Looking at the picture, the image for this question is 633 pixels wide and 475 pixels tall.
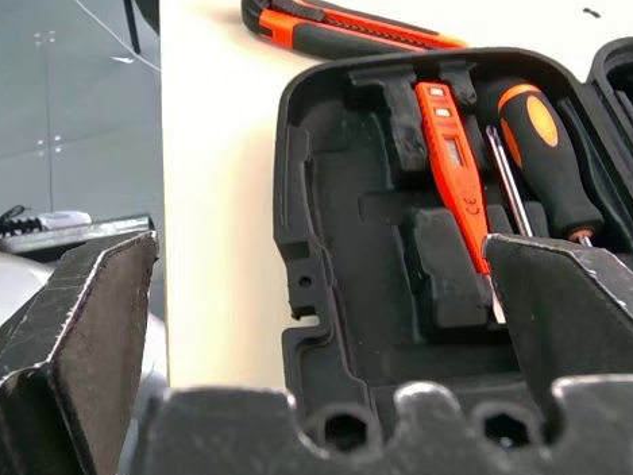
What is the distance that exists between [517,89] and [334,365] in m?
0.161

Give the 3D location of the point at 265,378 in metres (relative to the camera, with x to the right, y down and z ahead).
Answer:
(-0.019, 0.053, 0.203)

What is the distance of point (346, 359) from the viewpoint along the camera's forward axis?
18.4 centimetres

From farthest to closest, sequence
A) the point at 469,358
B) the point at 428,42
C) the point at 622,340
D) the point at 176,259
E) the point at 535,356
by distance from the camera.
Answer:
the point at 428,42 → the point at 176,259 → the point at 469,358 → the point at 535,356 → the point at 622,340

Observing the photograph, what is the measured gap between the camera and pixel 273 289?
224 mm

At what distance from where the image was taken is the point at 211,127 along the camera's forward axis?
0.915ft

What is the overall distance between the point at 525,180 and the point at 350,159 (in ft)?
0.256

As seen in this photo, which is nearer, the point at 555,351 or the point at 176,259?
the point at 555,351

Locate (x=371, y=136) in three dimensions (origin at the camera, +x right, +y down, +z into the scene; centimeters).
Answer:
(2.7, -4.9, 26.3)

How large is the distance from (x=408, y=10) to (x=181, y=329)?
243 mm

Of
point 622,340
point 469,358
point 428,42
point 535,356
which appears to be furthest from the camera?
point 428,42

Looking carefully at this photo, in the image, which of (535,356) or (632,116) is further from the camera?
(632,116)

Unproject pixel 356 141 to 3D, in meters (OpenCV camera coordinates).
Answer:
(0.020, -0.047, 0.262)

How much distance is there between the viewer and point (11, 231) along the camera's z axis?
1061 millimetres

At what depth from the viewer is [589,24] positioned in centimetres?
32.4

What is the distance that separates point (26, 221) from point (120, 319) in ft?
3.870

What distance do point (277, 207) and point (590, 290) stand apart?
0.153m

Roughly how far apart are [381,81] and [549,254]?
0.197 m

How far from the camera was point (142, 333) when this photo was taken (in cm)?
9.1

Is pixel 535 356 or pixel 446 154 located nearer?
pixel 535 356

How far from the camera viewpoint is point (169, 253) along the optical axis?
23.5 cm

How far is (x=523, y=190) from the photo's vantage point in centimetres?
23.4

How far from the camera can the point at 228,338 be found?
0.695 ft
